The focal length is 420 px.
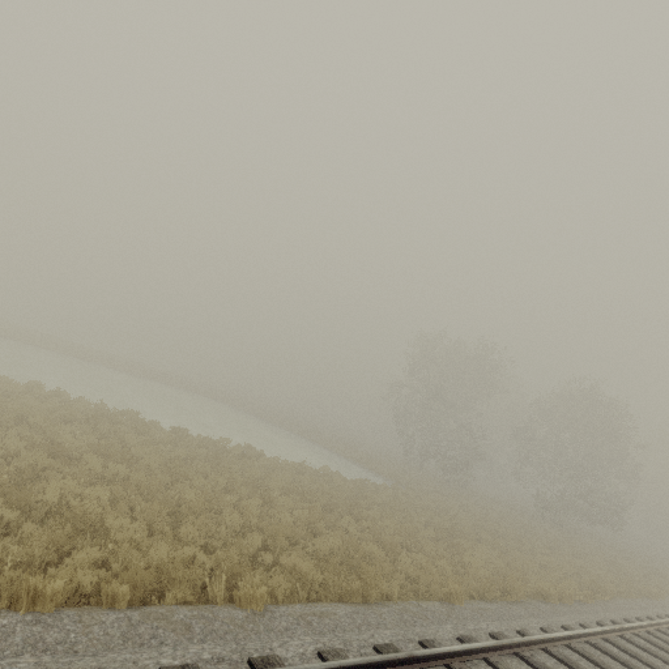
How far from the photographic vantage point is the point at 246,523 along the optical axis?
1009 cm

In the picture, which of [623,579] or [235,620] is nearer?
[235,620]

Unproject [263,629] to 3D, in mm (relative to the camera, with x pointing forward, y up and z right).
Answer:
(5684, -4230, -1021)

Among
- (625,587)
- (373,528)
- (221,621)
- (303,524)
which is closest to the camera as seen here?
(221,621)

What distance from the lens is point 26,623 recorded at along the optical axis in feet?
13.9

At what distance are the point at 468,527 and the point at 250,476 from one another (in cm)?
1071

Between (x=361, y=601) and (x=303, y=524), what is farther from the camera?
(x=303, y=524)

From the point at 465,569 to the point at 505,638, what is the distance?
5868 mm

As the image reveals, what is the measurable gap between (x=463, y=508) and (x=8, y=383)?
24.5m

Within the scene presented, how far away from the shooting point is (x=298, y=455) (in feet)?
91.3

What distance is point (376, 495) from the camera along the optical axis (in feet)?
64.1

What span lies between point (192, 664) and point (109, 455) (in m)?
8.64

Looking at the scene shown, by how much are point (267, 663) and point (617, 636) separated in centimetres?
1055

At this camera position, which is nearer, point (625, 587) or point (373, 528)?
point (373, 528)

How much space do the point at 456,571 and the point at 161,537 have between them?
30.4ft

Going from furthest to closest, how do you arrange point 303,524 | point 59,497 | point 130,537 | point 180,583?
point 303,524
point 59,497
point 130,537
point 180,583

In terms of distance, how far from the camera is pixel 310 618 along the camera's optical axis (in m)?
6.41

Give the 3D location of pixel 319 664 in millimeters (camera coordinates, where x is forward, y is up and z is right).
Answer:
(4732, -3939, -183)
